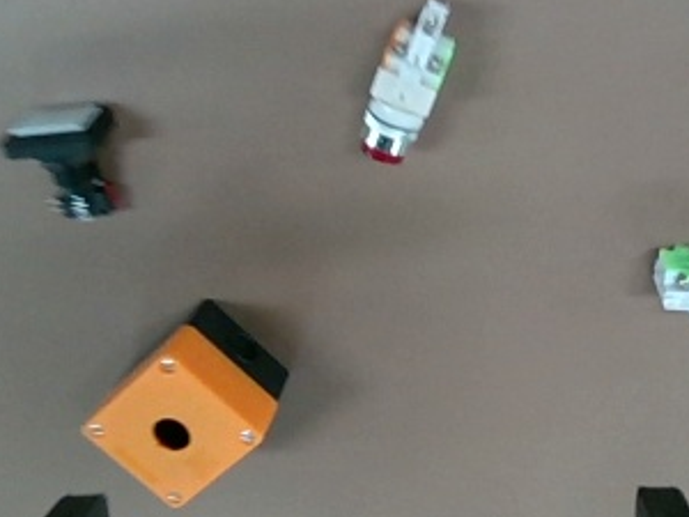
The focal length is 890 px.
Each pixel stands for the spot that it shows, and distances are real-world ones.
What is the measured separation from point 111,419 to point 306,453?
12.8 cm

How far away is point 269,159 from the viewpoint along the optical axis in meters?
0.494

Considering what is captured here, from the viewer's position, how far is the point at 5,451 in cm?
62.4

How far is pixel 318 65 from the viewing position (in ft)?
1.522

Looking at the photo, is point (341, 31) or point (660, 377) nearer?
point (341, 31)

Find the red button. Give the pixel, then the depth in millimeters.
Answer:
(412, 79), 421 millimeters

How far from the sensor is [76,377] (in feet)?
1.922

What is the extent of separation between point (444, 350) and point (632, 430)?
0.406ft

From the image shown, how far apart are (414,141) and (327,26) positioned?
7.6 cm

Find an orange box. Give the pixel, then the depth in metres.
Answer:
(184, 403), 0.498 metres

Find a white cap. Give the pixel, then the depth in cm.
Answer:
(65,155), 48.0 cm

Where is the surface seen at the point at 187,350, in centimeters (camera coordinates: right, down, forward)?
(-8.4, 4.9, 50.1)

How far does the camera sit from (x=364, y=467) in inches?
22.72

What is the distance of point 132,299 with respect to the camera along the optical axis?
552mm

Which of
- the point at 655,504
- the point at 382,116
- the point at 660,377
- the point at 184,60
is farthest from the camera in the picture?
the point at 660,377

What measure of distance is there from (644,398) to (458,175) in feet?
0.578

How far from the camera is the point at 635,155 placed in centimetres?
45.3

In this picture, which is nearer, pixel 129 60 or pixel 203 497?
pixel 129 60

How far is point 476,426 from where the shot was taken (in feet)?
1.797

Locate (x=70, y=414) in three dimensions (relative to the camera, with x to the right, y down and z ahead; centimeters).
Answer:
(-17.4, 9.8, 60.0)
